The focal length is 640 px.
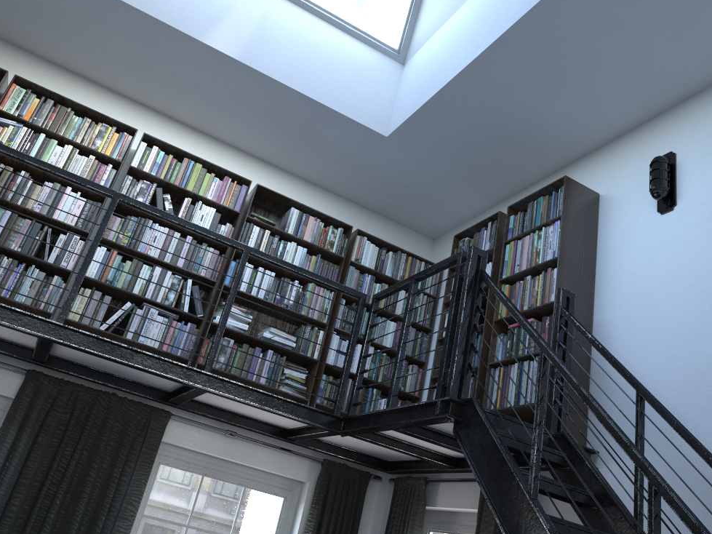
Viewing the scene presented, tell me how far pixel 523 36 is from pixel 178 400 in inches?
122

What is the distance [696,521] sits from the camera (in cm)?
187

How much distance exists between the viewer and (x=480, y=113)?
13.9ft

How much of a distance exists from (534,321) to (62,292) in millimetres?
2921

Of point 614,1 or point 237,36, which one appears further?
point 237,36

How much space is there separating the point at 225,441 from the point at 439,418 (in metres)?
2.06

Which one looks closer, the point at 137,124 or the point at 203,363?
the point at 203,363

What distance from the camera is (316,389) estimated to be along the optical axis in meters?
4.73

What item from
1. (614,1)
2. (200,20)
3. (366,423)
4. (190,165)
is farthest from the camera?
(190,165)

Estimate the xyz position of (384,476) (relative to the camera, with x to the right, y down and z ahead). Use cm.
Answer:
(22, 162, 507)

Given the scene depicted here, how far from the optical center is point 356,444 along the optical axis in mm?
4697

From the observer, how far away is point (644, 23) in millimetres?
3318

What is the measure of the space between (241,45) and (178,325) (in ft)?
6.39

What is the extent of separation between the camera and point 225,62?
4.32 meters

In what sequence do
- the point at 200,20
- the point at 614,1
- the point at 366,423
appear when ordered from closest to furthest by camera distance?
1. the point at 614,1
2. the point at 366,423
3. the point at 200,20

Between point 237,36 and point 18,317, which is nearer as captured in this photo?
point 18,317

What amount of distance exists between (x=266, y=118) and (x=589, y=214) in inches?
94.8

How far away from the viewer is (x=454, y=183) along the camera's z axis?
5.05 meters

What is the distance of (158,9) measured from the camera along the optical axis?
410cm

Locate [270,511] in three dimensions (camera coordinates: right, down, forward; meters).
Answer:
(-0.62, 1.76, 4.74)

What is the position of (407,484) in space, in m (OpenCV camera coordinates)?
(0.37, 1.54, 4.66)

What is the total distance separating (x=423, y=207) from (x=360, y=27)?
157 cm

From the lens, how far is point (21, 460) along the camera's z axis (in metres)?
3.91
